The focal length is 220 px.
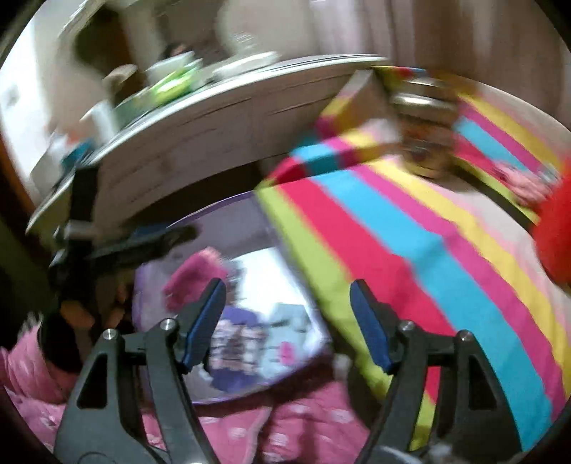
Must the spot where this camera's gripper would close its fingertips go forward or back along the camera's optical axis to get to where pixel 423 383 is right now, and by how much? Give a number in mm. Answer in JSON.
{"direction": "back", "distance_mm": 86}

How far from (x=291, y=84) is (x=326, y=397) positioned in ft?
1.737

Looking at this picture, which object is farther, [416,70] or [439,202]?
[416,70]

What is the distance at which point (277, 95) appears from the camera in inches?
16.38

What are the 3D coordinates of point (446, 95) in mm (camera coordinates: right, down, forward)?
(253, -209, 235)

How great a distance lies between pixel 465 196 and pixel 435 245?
0.442 feet

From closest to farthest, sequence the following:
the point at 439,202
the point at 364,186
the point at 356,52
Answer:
the point at 439,202, the point at 364,186, the point at 356,52

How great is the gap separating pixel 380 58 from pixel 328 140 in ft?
1.118

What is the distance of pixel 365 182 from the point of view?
1.101 feet

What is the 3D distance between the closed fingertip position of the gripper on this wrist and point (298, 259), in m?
0.125

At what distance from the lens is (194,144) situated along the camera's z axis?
44.2 centimetres

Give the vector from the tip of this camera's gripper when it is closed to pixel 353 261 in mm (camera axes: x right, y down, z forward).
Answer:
(71, 2, 104)

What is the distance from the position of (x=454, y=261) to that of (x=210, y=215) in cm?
38.6

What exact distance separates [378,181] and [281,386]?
12.40 inches

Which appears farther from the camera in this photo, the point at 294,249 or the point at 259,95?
the point at 259,95

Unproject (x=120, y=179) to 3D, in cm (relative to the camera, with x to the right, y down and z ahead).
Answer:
(-40.6, -11.4, 40.9)

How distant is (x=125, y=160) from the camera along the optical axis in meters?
0.388

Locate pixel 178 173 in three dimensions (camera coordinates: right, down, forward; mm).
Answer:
(-264, -129, 473)

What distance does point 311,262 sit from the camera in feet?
0.808

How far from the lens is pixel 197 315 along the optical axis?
0.257 ft

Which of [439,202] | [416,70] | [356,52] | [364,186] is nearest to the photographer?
[439,202]

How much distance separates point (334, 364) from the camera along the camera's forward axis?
7.10 inches

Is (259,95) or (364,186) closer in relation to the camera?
(364,186)

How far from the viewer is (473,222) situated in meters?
0.224

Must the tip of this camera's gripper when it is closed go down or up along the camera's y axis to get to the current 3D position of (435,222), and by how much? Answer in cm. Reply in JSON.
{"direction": "up", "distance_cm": 4.2}

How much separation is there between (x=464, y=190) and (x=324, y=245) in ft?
0.846

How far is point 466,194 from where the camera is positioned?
26.3 centimetres
